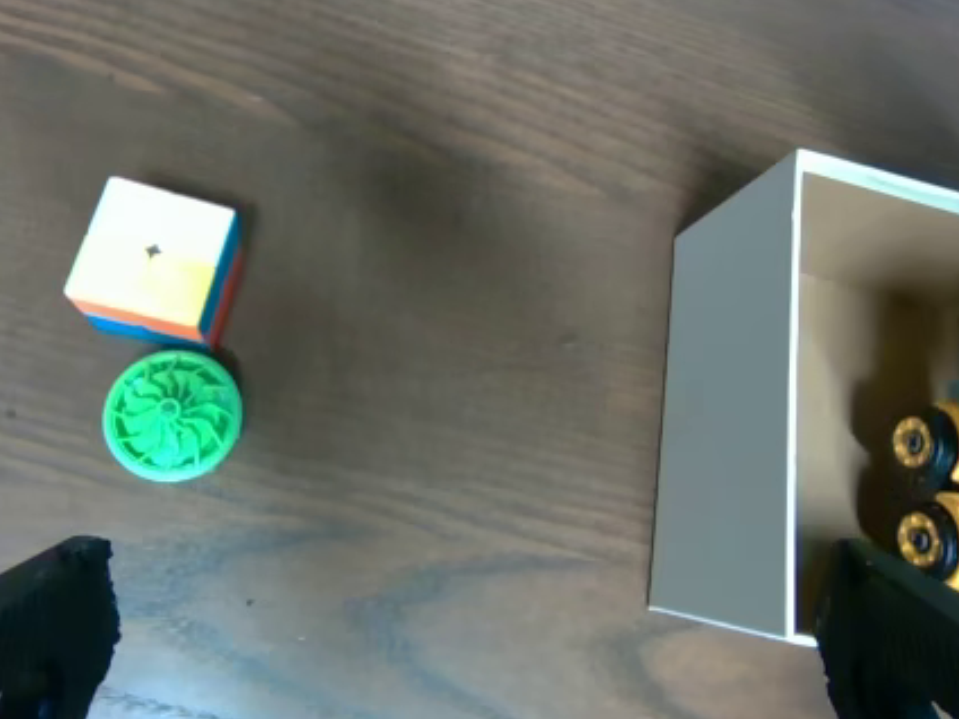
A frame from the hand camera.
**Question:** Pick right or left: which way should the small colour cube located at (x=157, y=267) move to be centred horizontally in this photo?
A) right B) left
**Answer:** A)

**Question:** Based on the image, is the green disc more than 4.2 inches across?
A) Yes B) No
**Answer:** B)

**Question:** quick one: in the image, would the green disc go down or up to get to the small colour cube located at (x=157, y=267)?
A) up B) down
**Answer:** A)

